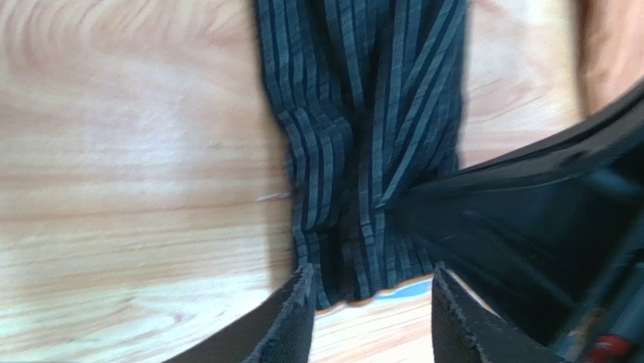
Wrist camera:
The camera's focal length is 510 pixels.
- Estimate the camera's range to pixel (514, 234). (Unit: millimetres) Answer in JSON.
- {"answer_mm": 157}
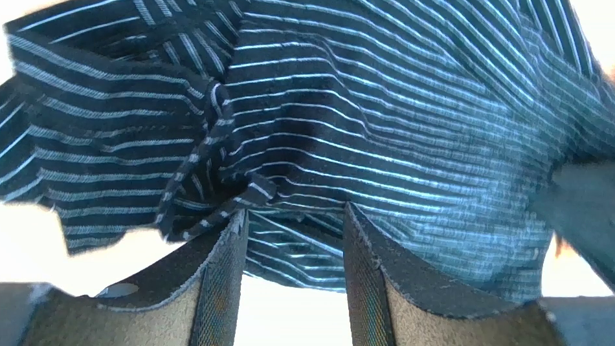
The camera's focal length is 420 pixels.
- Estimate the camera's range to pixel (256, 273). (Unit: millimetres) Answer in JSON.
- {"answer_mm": 170}
